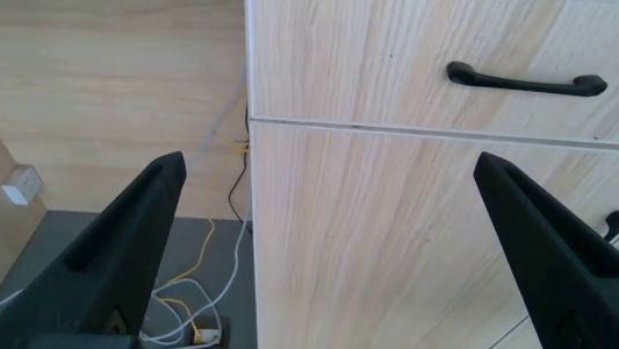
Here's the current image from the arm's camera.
Please compute the straight-line distance between the point at (182, 52) and the point at (396, 166). In centimeters, please. Digits only.
61.4
Say whether the point at (523, 55) is located less than 20 centimeters from the camera that shot this. (yes/no)
No.
Distance of the point at (371, 34) relative to the point at (401, 305), in centimeters? Digits only.
45.6
How far is it from the point at (299, 212) over to the point at (523, 55), in centimeters? Digits only.
27.7
Can you see whether the point at (182, 52) or the point at (387, 182) is farther from the camera?
point at (182, 52)
how far away is the point at (401, 305) from the camera in this shot
In centimeters, please. Digits only.
60.9
Is the separation between the point at (299, 212) and the camera under 83 centimeters? (yes/no)
Yes.
Which one is closer to the lens, the point at (396, 166) or the point at (371, 34), in this image?
point at (371, 34)
